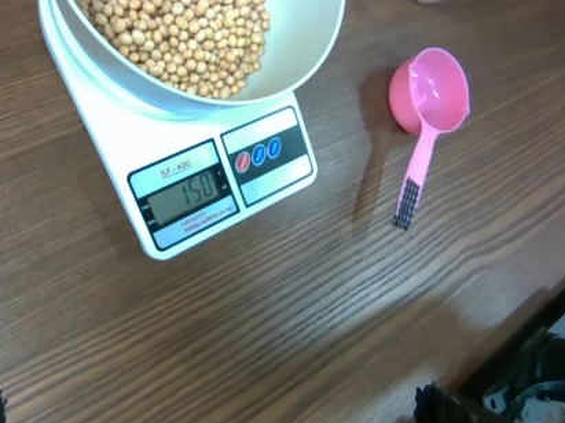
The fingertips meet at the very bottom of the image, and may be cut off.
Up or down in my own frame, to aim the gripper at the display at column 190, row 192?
down
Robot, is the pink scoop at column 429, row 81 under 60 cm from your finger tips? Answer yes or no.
yes
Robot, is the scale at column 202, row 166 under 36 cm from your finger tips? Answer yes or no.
yes
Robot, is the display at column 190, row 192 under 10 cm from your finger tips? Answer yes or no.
no
